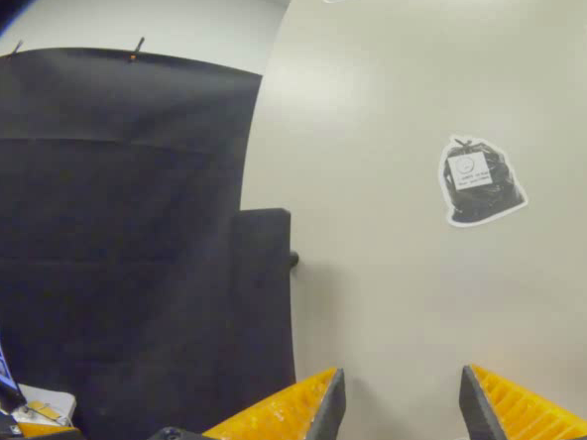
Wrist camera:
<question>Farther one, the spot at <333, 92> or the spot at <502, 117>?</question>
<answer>the spot at <333, 92></answer>
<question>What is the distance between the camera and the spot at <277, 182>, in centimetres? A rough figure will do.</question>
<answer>22 cm</answer>
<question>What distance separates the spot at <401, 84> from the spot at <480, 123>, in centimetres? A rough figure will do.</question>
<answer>6 cm</answer>
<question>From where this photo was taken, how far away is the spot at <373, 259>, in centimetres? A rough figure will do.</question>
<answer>17 cm</answer>
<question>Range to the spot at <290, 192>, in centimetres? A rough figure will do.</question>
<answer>21 cm</answer>
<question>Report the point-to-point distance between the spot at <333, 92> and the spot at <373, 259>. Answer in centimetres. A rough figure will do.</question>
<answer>14 cm</answer>
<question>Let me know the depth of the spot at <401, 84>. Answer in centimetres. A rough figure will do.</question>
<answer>19 cm</answer>
